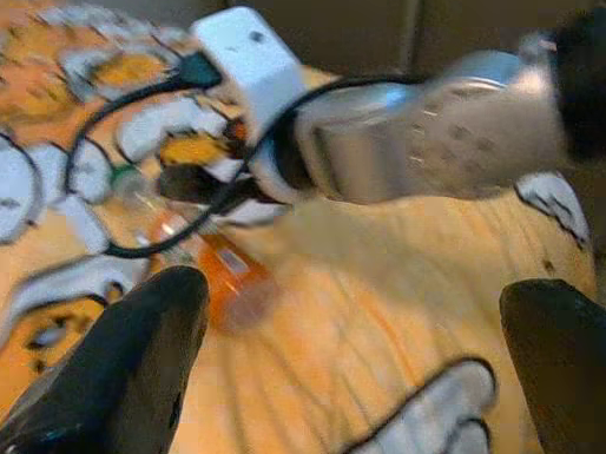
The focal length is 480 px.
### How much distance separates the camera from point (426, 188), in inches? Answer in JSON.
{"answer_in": 9}

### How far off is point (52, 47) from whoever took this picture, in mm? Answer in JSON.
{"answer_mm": 730}

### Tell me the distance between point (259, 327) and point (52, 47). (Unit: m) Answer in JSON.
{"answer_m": 0.64}

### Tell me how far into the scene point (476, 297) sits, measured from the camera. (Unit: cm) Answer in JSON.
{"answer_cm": 35}

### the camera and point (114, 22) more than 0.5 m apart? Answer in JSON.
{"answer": true}

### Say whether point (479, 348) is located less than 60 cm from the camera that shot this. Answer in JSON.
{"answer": true}

